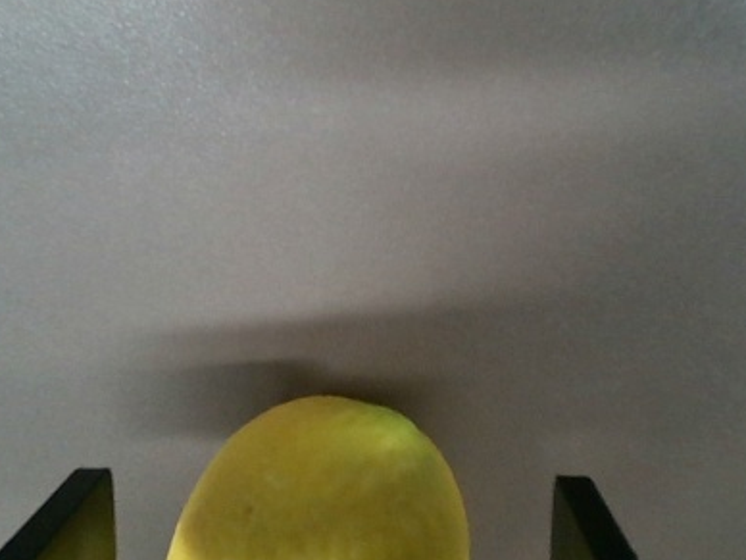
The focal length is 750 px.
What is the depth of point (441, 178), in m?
0.174
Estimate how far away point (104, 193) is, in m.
0.177
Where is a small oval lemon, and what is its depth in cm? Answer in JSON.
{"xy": [314, 539], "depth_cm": 13.6}
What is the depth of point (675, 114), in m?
0.170
